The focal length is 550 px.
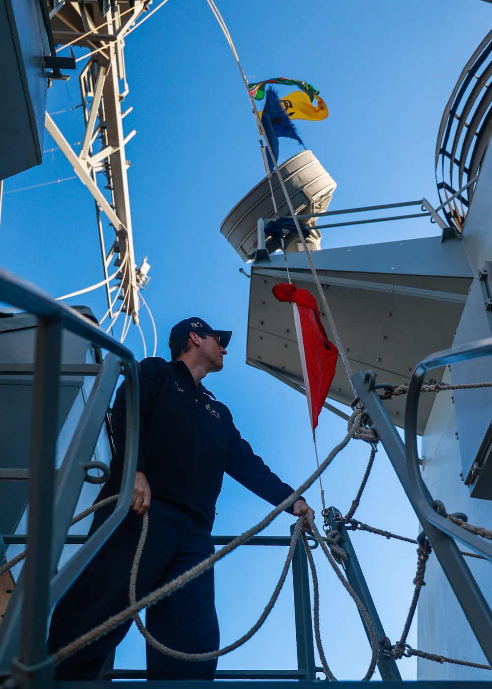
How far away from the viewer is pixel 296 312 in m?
3.68

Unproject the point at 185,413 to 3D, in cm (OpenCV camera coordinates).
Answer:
(-26, 29, 234)

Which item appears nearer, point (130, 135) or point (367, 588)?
point (367, 588)

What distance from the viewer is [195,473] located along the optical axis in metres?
2.18

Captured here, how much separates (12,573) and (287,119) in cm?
488

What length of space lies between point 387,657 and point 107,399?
1.41 m

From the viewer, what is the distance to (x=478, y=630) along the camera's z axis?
109 centimetres

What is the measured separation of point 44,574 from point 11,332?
9.23ft

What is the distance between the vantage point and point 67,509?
110 cm

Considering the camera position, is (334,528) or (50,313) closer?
(50,313)

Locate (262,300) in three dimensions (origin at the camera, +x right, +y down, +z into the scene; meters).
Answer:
(0.16, -0.42, 5.30)

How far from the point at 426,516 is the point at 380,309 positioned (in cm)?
355

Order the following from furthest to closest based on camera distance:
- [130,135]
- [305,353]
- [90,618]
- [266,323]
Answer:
[130,135]
[266,323]
[305,353]
[90,618]

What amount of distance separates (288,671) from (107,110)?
8.23 metres

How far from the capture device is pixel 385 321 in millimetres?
4766

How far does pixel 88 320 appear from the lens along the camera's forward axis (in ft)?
3.47

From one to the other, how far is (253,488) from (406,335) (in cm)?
271

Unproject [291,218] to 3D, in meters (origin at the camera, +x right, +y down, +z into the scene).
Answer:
(0.50, -1.39, 6.11)

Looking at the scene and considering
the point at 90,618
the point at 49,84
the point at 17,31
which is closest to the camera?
the point at 90,618

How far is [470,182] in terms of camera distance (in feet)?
16.7

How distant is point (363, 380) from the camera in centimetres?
182

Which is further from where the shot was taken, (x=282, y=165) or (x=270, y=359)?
(x=282, y=165)

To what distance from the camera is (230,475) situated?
2.62m
